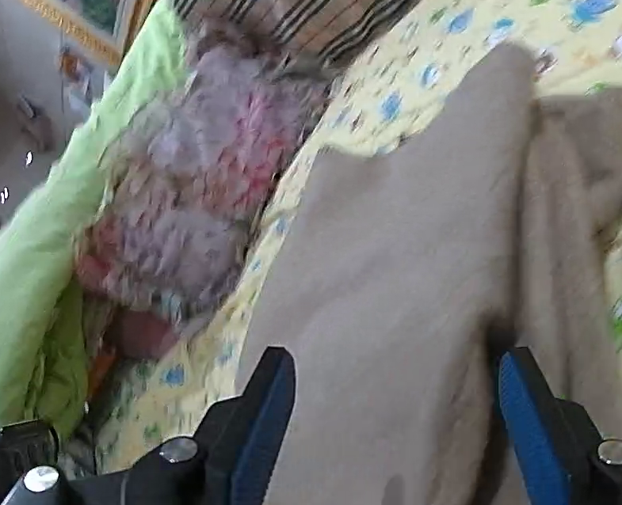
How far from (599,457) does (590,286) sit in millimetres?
100

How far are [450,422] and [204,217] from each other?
1.741 feet

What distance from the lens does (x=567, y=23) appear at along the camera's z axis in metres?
0.267

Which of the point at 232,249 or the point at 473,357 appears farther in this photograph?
the point at 232,249

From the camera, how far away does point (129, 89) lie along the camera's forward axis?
0.744m

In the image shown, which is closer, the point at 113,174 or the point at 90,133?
the point at 113,174

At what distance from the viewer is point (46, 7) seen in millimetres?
1249

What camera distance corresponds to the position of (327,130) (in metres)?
0.566

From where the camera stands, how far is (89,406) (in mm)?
729

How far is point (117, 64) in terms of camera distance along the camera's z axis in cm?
139.8

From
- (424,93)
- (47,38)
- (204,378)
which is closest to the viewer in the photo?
(424,93)

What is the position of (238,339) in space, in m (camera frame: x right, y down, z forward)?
(-0.080, 0.094, 0.524)

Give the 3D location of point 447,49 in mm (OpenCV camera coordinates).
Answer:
(114, -177, 388)

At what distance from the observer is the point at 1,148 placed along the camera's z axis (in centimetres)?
242.6

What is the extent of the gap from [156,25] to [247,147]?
0.381 metres

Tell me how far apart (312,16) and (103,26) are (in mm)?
980

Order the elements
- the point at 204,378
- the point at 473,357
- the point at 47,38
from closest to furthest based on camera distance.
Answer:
the point at 473,357, the point at 204,378, the point at 47,38

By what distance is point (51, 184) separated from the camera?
646mm

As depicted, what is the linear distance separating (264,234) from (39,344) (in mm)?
338

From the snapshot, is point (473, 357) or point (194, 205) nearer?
point (473, 357)

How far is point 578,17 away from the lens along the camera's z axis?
0.259 m

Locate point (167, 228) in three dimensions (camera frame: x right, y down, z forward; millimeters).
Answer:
(-194, -31, 638)

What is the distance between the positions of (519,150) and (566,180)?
0.087ft
